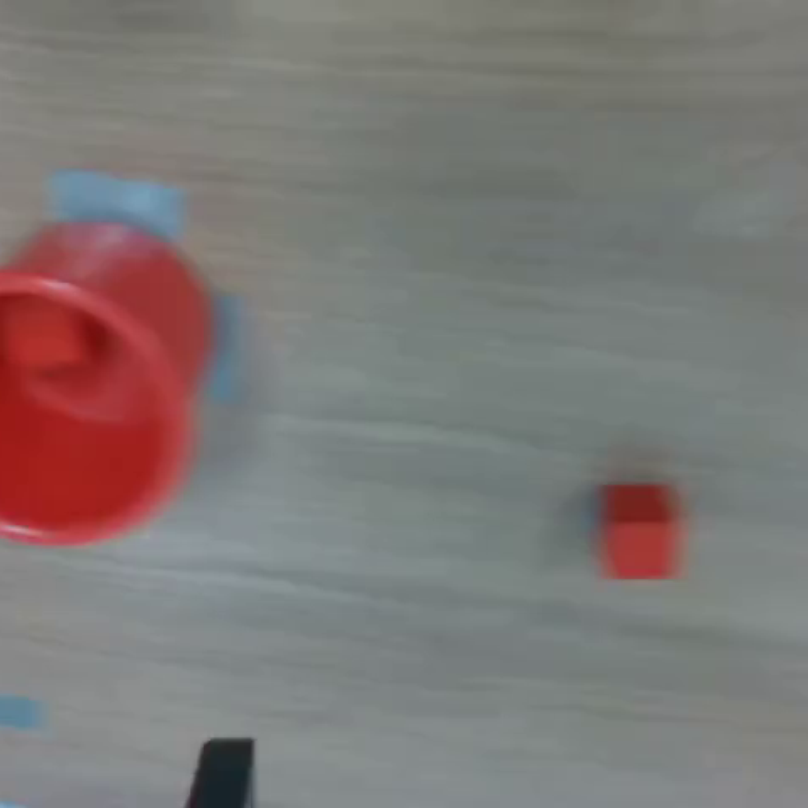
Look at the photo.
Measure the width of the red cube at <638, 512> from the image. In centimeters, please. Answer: roughly 2.7 centimeters
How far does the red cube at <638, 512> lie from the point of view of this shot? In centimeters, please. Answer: roughly 37.3 centimeters
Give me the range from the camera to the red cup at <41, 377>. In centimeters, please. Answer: roughly 37.9 centimeters
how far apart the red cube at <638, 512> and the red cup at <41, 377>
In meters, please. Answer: roughly 0.223 meters
